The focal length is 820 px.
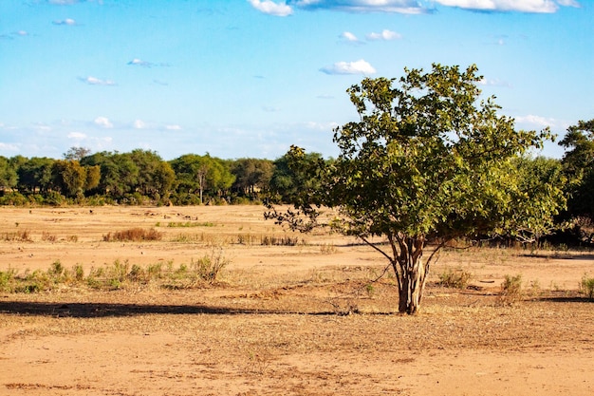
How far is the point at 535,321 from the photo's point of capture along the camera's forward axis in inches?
644

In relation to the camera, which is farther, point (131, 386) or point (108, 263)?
point (108, 263)

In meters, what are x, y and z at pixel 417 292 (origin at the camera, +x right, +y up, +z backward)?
(2.54, -2.01, -17.38)

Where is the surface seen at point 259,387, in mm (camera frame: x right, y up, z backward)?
(-498, -2519, -10906)

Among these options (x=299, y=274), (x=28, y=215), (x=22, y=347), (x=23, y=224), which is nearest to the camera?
(x=22, y=347)

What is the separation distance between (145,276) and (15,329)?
9.24 meters

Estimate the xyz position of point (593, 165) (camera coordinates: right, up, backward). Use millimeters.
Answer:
(14594, 1588, -40438)

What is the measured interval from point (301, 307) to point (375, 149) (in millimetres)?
5010

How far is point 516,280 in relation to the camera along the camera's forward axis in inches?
861

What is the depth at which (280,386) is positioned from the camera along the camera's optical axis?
1098 centimetres

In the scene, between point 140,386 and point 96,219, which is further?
point 96,219

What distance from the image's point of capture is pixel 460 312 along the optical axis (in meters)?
17.8

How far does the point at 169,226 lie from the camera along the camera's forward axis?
54.6 metres

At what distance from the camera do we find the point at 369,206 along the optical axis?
16.2 m

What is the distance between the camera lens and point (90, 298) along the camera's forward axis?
21.3 metres

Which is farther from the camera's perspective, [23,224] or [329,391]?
[23,224]

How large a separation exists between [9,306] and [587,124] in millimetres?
50343

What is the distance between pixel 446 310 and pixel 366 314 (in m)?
2.01

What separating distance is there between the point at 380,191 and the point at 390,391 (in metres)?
6.00

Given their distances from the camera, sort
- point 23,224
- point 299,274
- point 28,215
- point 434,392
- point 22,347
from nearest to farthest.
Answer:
point 434,392 < point 22,347 < point 299,274 < point 23,224 < point 28,215

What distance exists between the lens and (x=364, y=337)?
567 inches

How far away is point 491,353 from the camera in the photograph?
1284 cm

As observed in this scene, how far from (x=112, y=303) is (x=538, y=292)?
1156 centimetres
